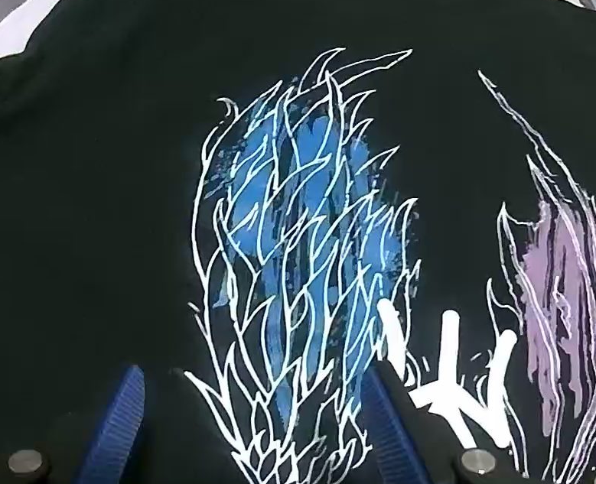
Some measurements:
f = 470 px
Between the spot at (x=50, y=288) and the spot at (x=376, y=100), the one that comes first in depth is the spot at (x=50, y=288).
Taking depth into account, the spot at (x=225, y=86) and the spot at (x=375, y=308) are 140 millimeters apart.
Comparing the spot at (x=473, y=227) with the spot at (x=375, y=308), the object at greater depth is the spot at (x=473, y=227).
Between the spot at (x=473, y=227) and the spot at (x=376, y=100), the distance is 92 millimeters.
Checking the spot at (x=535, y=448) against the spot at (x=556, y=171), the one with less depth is the spot at (x=535, y=448).
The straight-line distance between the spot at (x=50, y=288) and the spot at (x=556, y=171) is 293 millimeters.
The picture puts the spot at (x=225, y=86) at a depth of 242 millimeters.
